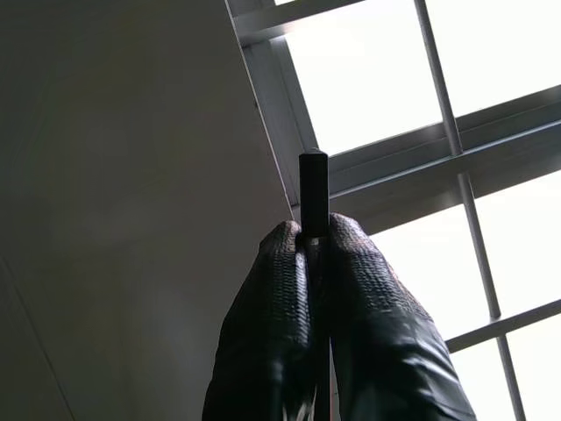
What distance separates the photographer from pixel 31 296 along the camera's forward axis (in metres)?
0.31

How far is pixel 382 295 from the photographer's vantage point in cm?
6.2

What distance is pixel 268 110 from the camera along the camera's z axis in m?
0.39

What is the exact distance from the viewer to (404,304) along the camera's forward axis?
0.06m

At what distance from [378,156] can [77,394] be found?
386 mm

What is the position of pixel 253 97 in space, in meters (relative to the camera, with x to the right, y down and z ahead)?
(-0.022, -0.091, 0.301)

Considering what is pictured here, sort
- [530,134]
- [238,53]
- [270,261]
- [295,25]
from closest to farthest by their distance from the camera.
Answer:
[270,261] → [238,53] → [295,25] → [530,134]

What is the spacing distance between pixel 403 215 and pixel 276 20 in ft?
0.83

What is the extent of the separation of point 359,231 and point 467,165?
0.41 m

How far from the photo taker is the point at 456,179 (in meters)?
0.43

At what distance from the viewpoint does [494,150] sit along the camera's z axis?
16.88 inches

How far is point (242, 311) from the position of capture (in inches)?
2.46

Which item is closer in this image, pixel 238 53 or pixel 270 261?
pixel 270 261

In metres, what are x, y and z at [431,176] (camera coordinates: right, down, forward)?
(0.176, -0.033, 0.411)

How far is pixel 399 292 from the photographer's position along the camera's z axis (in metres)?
0.06

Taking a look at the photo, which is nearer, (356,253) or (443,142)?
(356,253)
